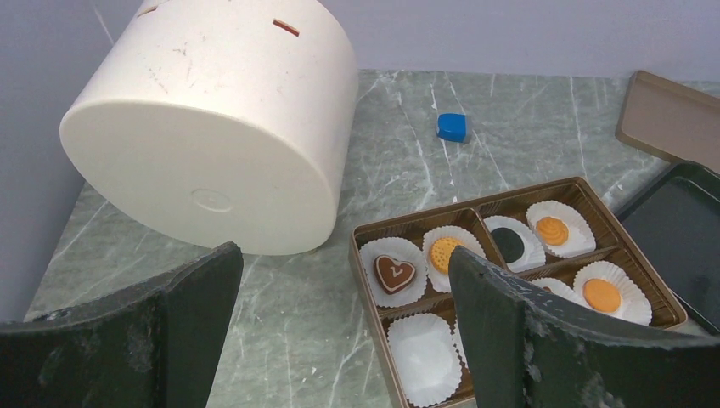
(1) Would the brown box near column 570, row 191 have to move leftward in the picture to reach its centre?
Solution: yes
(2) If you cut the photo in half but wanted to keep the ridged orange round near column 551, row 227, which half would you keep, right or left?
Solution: right
